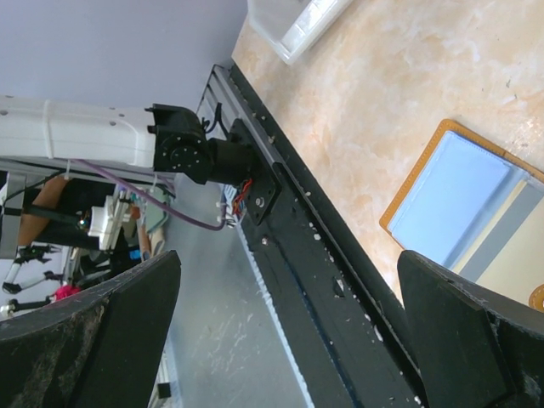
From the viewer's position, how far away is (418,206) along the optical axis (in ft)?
0.924

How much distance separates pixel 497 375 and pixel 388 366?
9.87 inches

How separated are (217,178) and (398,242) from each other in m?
0.293

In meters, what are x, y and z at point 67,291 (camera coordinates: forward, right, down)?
(2.601, -1.395, 0.597)

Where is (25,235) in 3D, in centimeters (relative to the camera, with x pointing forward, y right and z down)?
(137.7, -88.6, 11.2)

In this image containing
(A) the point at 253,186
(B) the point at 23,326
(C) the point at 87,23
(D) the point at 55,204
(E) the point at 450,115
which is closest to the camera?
(B) the point at 23,326

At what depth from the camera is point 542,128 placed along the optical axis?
21.8 cm

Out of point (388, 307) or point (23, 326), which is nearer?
point (23, 326)

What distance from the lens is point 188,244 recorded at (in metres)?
0.738

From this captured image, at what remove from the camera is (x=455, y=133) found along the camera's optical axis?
0.263 meters

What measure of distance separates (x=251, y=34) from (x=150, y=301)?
0.598m

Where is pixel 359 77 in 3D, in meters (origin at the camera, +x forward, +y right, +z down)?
(0.374, 0.091, -0.130)

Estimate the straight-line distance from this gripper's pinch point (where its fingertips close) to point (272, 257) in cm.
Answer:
32.0

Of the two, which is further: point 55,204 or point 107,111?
point 55,204

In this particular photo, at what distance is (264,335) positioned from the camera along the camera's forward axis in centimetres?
46.0

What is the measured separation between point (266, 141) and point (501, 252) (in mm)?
368

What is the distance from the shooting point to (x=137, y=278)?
0.111 metres

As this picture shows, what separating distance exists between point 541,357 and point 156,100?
2.627ft

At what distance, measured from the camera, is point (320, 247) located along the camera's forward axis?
393 millimetres

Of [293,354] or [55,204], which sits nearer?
[293,354]

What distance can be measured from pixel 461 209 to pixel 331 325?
0.179m

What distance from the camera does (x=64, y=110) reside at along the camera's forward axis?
1.381 ft

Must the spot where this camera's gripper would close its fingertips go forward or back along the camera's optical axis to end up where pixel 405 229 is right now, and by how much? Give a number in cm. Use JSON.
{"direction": "forward", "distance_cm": 14.1}

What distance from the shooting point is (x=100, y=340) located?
0.090m

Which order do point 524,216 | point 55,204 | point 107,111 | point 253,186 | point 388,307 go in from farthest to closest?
point 55,204 > point 253,186 > point 107,111 > point 388,307 > point 524,216

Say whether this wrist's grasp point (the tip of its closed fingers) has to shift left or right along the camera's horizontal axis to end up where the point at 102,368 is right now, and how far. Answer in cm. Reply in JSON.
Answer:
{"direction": "left", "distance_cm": 4.8}

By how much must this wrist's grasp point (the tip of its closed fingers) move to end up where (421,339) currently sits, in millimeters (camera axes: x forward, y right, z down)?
(-30, 43, 24)
